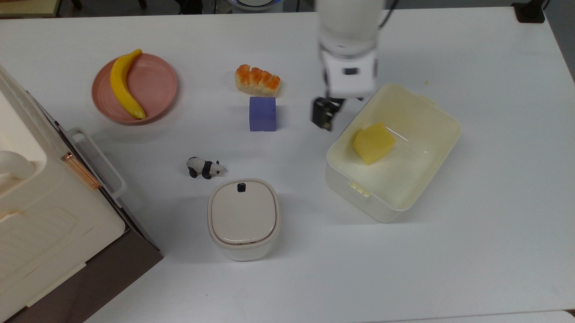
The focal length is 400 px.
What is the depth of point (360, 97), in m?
0.572
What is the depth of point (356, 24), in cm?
50.1
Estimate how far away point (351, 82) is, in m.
0.564
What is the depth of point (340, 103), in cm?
69.0
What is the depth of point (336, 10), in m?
0.491
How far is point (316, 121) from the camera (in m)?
0.708
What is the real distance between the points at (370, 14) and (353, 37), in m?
0.041
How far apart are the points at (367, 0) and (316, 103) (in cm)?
22.2
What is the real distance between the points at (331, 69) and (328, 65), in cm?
0.8
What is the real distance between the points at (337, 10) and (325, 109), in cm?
20.2
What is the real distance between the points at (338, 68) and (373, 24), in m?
0.080
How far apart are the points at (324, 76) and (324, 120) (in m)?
0.079
